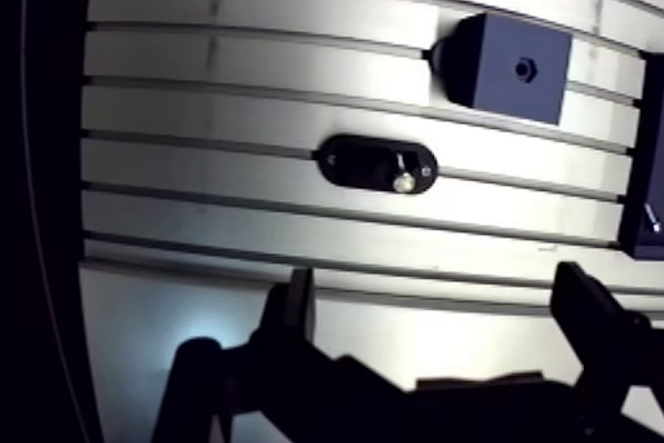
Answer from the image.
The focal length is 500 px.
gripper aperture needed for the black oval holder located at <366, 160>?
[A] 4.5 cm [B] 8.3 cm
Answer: A
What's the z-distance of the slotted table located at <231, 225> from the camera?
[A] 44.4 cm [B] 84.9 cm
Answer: A
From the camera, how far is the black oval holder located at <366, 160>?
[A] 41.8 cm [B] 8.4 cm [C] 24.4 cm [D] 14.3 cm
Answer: A
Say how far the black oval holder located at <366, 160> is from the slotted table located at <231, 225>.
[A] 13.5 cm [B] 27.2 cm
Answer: A
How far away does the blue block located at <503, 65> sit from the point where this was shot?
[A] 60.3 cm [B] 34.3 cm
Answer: B
